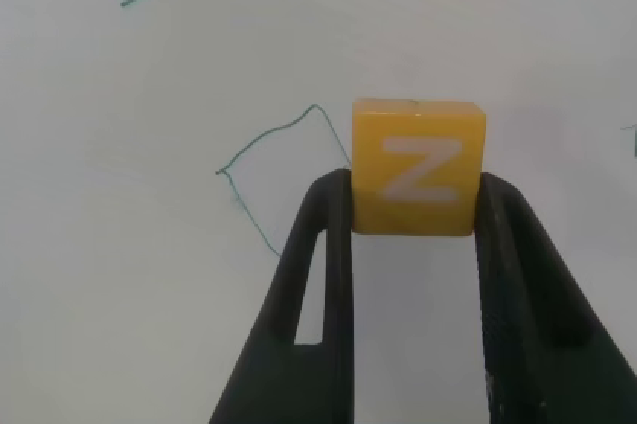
> I need the width of the block at (418, 138). Answer in centimeters. Say it as you would aloud.
Three centimetres
